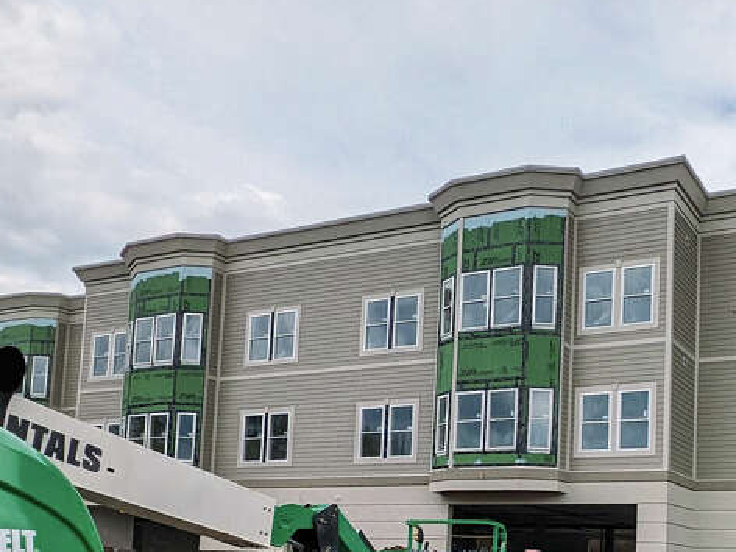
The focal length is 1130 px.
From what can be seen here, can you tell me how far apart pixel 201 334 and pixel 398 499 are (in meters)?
9.17

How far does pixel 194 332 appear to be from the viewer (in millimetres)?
36822

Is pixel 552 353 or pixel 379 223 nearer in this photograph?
pixel 552 353

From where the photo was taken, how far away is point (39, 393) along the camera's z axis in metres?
43.9

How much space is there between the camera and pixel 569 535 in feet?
106

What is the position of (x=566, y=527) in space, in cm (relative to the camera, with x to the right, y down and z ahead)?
(569, 723, 3172)

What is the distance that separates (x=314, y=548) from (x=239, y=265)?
28275 millimetres

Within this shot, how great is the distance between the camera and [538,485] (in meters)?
28.0

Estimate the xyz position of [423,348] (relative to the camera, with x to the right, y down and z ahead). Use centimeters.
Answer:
(160, 208, 3233)

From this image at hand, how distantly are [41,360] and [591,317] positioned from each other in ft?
76.5

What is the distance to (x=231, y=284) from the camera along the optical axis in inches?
1469

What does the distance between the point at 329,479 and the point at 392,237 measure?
7.32m

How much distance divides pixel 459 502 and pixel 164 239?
1355 centimetres

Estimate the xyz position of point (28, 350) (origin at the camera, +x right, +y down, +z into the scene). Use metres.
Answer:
(-12.53, 2.89, 44.28)

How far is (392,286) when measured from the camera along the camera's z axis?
3350 cm

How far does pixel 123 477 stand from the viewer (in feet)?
34.1

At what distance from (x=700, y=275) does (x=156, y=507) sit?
864 inches

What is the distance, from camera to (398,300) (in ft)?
109

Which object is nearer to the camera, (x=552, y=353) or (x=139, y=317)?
(x=552, y=353)

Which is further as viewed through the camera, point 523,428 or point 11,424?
point 523,428

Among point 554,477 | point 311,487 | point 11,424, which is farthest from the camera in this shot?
point 311,487

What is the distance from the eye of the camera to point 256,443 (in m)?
35.3

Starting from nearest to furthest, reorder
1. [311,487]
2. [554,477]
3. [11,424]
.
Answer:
[11,424], [554,477], [311,487]
